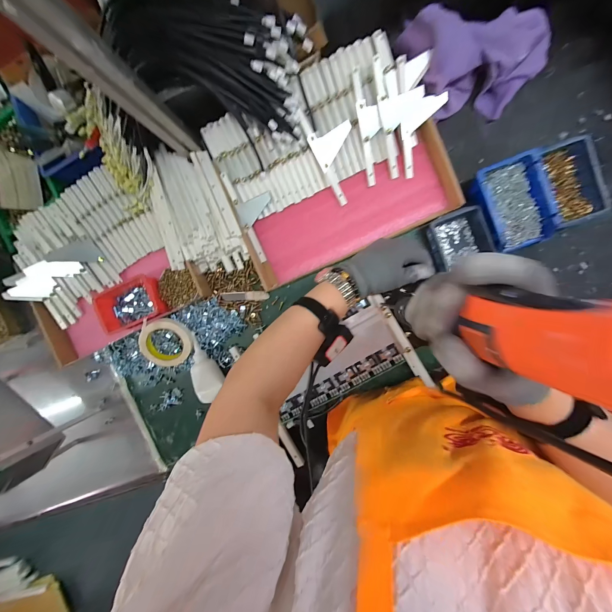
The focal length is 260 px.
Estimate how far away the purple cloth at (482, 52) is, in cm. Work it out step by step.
Endpoints: (393, 46), (550, 46)
True span ≈ 27.7 cm
Apparent span = 550 − 393 = 157 px
Distance from the camera = focal length × true span / apparent span = 260 × 27.7 / 157 = 45.9 cm
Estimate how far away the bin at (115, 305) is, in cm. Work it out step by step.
Endpoints: (97, 317), (159, 292)
True span ≈ 15.5 cm
Apparent span = √((159 − 97)² + (317 − 292)²) = 67 px
Distance from the camera = focal length × true span / apparent span = 260 × 15.5 / 67 = 60.1 cm
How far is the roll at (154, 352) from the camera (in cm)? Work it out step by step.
Endpoints: (138, 342), (194, 342)
True span ≈ 12.7 cm
Apparent span = 194 − 138 = 56 px
Distance from the camera = focal length × true span / apparent span = 260 × 12.7 / 56 = 59.0 cm
